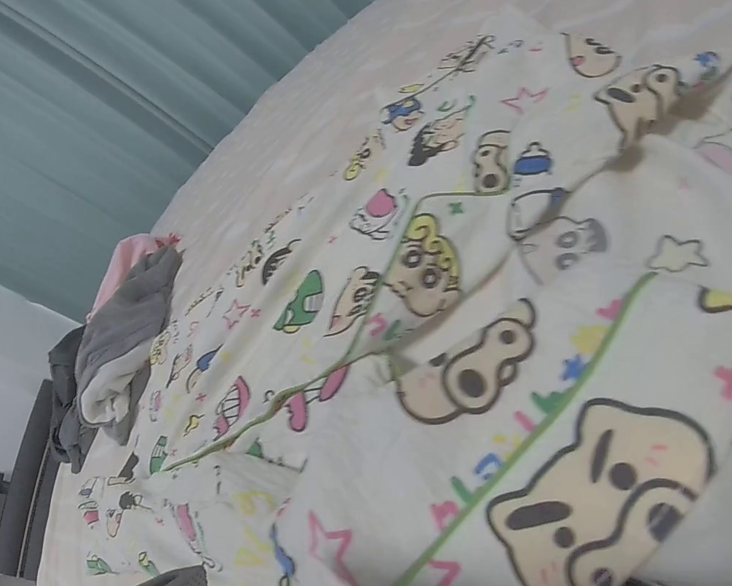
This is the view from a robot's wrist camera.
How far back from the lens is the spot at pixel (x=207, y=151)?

Roughly 160.1 centimeters.

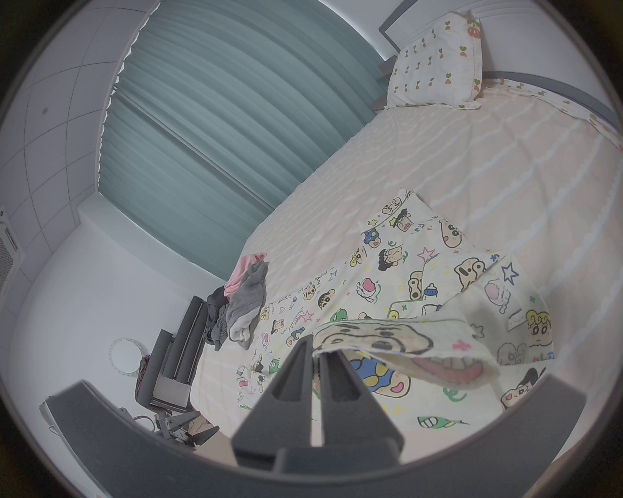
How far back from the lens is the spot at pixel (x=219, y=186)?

Roughly 153.9 centimeters.

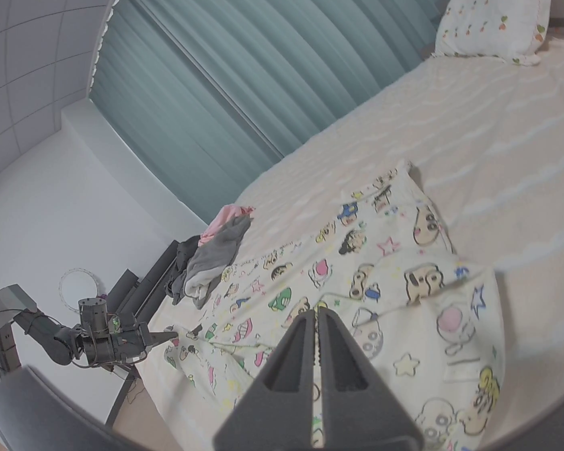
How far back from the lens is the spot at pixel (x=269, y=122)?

Roughly 158.3 centimeters.

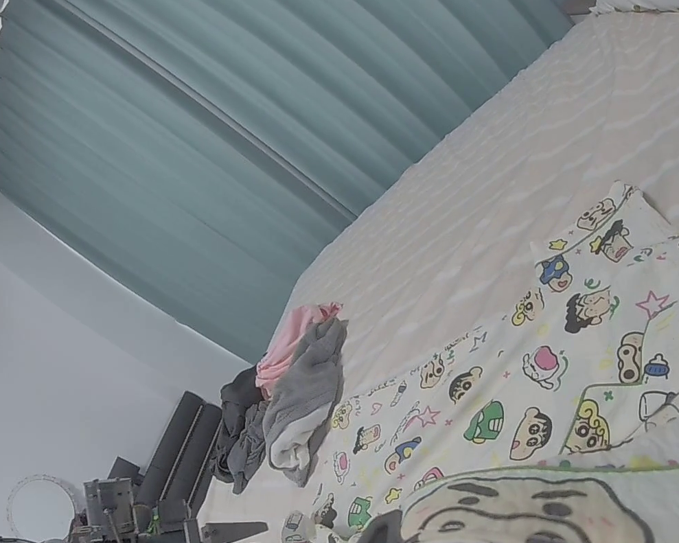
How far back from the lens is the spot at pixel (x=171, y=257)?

Roughly 230.0 centimeters.

